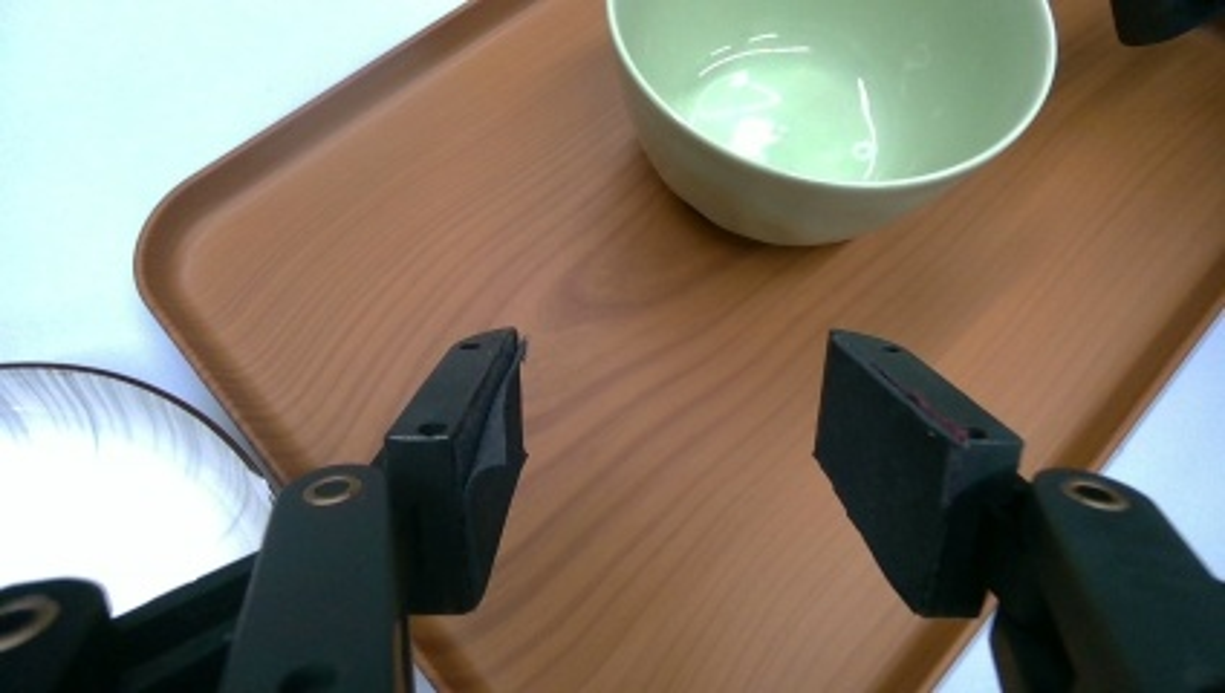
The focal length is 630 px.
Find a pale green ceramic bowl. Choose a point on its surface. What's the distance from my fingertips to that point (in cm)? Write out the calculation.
Where the fingertips would meet: pixel (666, 388), depth ~ 11.4 cm
Pale green ceramic bowl: pixel (821, 108), depth ~ 22.5 cm
Forward = object depth - fingertip depth = 22.5 - 11.4 = 11.1 cm
Right of the fingertips ~ 6.6 cm
Down from the fingertips ~ -9.3 cm
Straight-line distance = sqrt(forward**2 + right**2 + down**2) = sqrt(11.1**2 + 6.6**2 + (-9.3)**2) = 15.9 cm
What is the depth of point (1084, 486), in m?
0.07
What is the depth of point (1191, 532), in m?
0.19
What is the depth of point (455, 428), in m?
0.07
